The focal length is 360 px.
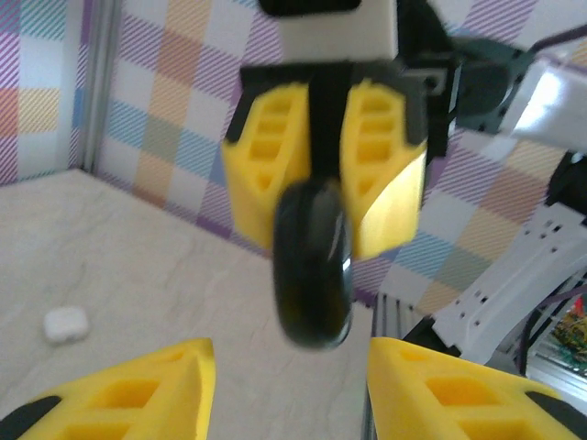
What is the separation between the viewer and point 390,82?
132mm

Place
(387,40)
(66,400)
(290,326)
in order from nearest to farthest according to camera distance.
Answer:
(66,400), (290,326), (387,40)

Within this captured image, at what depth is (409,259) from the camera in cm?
74.7

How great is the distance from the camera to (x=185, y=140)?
789 mm

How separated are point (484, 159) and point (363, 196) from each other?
25.64 inches

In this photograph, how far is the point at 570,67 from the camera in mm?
262

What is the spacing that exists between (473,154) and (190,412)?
699 mm

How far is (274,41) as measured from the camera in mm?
675

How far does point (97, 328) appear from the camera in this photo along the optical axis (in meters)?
0.451

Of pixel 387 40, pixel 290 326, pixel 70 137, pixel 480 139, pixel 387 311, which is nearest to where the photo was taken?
pixel 290 326

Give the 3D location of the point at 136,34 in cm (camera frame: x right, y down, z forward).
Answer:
(-31.4, -38.6, 73.5)

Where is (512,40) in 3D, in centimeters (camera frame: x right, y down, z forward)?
(36.4, -29.4, 57.9)

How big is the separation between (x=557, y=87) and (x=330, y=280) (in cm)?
27.0

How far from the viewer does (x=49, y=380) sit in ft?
1.227

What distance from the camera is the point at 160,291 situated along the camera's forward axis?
55.1cm

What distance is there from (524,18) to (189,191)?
70.2 centimetres

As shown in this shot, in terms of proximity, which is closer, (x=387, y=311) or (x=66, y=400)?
(x=66, y=400)

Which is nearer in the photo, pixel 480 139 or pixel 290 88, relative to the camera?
pixel 290 88

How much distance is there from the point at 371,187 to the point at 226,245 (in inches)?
25.66

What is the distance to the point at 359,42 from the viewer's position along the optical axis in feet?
0.505

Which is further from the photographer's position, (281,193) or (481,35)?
(481,35)

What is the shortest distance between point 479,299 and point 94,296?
493 mm

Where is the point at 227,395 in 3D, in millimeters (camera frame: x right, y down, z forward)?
(-74, 211, 432)
